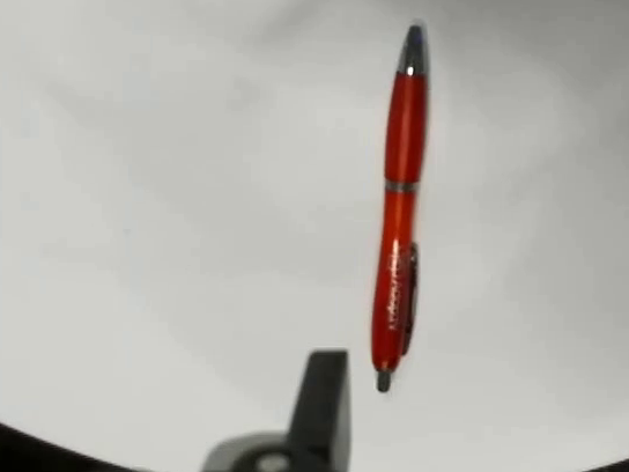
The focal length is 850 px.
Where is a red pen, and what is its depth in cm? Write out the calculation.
Position in the image: (396, 286)
Opposite edges: (388, 390), (416, 24)
Span in pixels = √((416 − 388)² + (390 − 24)²) = 367 px
Actual span ≈ 13.8 cm
Distance = focal length × actual span / span in pixels = 850 × 13.8 / 367 = 32.0 cm
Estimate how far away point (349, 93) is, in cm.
29.6
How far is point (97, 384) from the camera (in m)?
0.350
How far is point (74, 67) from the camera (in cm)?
29.8
